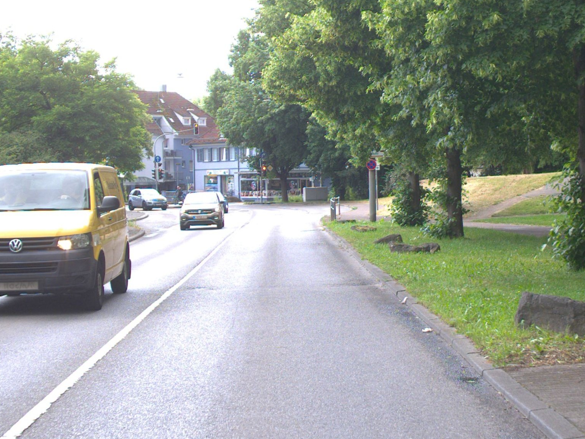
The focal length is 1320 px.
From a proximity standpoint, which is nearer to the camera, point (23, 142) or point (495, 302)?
point (495, 302)

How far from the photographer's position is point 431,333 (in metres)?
14.1

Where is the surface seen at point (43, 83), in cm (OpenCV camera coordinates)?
(-948, -513, 5017)

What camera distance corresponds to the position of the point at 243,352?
12585 millimetres

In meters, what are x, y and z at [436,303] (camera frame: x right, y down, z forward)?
(1.80, 1.04, 16.48)

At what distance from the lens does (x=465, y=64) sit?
16522 mm

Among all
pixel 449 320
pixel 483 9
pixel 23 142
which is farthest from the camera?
pixel 23 142

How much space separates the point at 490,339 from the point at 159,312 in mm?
5580

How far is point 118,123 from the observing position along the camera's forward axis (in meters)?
49.7

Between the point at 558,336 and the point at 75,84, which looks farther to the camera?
the point at 75,84

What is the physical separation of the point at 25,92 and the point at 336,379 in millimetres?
40204

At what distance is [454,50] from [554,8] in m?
1.31

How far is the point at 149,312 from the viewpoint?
16.6 m

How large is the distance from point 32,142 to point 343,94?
60.8 ft

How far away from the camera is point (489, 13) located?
15955 millimetres

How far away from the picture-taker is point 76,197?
1920 centimetres

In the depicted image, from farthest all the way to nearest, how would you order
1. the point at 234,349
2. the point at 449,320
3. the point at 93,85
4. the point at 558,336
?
1. the point at 93,85
2. the point at 449,320
3. the point at 234,349
4. the point at 558,336

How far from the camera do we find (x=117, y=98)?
49024 millimetres

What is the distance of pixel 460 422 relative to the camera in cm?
884

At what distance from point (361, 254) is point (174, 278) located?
7.16m

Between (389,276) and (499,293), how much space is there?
6.15 m

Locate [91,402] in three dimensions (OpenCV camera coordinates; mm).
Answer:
(-1470, 1330, 9643)

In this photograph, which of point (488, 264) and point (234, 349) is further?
point (488, 264)
